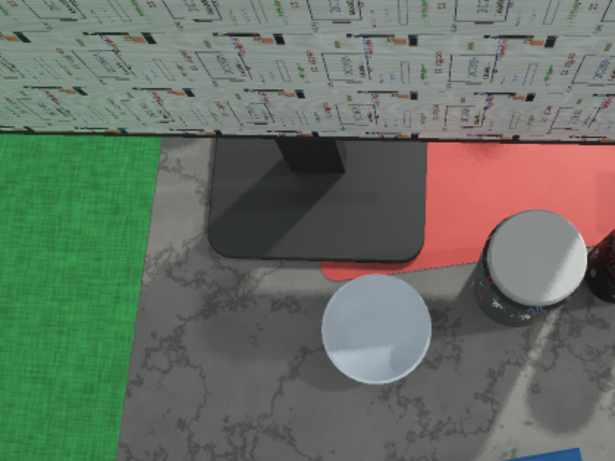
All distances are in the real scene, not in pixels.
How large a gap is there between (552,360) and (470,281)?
0.109 metres

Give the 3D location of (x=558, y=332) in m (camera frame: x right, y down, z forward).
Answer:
(0.242, 0.098, 0.699)

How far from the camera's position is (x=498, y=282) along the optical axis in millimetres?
574

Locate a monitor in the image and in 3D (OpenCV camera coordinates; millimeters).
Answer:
(322, 33), at (9, -119, 453)

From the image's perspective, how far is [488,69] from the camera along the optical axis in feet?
1.584

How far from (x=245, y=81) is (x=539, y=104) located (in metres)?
0.212

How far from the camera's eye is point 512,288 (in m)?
0.570

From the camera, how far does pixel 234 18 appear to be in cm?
44.5

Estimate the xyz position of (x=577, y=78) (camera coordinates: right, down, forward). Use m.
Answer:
(0.180, -0.101, 0.485)

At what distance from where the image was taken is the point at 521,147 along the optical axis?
0.745 m

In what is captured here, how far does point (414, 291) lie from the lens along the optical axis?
2.313ft

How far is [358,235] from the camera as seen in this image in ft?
2.424

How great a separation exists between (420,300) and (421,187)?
0.117 meters

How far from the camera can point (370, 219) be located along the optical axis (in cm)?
74.1
